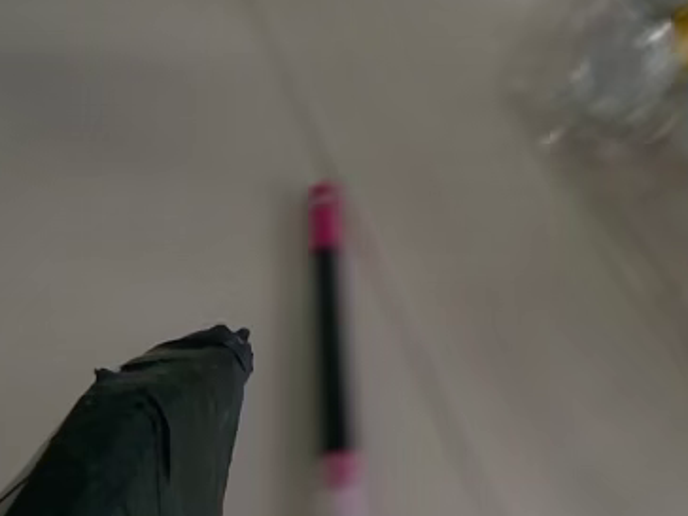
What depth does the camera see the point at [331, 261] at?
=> around 261mm
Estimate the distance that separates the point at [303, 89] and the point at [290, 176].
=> around 57mm
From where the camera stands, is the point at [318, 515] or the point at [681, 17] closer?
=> the point at [318, 515]
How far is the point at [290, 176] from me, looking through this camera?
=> around 296mm
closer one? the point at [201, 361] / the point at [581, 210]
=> the point at [201, 361]
